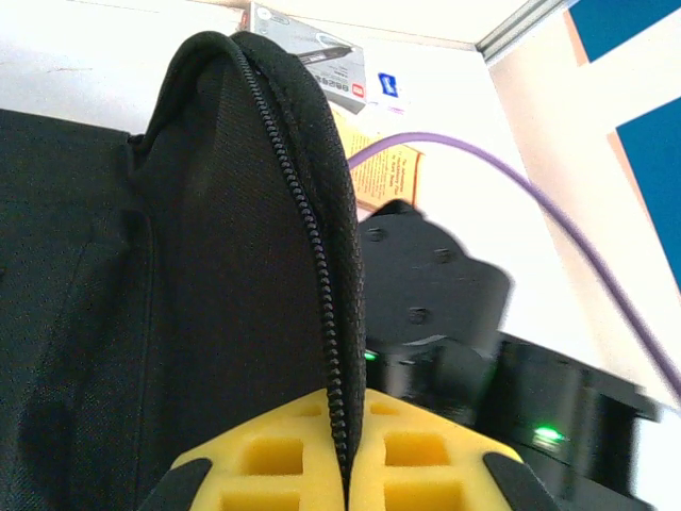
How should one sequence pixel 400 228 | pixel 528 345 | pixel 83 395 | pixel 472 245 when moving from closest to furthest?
pixel 400 228 → pixel 528 345 → pixel 83 395 → pixel 472 245

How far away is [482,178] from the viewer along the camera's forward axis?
0.638 m

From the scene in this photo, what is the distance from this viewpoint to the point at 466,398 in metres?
0.154

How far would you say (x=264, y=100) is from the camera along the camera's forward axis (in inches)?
4.11

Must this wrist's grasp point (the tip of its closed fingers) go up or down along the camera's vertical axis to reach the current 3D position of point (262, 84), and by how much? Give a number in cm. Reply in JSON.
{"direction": "up", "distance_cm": 7.8}

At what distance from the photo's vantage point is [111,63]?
1.270 feet

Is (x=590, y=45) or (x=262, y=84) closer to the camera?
(x=262, y=84)

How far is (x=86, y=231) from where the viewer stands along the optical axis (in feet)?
0.922

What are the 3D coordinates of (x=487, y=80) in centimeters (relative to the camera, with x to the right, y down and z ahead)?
(25.5, -30.1, 72.4)

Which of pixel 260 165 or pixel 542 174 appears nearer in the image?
pixel 260 165

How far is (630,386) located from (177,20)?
19.58 inches

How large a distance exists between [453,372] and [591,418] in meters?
0.086

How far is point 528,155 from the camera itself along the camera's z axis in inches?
29.96

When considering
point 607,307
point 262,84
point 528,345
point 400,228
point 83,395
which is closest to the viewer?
point 262,84

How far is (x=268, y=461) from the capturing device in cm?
7.1

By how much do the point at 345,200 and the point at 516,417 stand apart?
14.9cm

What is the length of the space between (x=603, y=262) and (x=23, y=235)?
77.4cm

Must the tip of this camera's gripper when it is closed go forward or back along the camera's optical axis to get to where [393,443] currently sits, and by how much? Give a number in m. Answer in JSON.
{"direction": "back", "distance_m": 0.023}

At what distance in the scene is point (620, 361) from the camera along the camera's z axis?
0.701m

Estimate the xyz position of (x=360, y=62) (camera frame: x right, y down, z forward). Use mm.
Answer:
(23, -236, 514)

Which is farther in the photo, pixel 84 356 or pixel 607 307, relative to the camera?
pixel 607 307

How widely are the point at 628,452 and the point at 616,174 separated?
0.612 m

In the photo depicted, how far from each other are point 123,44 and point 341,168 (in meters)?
0.419

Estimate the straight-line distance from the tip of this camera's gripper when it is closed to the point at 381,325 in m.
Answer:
0.047

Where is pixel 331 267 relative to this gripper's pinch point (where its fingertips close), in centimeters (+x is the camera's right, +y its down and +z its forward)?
(-0.4, -3.2, -1.1)

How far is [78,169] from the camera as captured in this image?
29.6 centimetres

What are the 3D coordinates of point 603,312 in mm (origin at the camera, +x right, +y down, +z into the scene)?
(447, 101, 706)
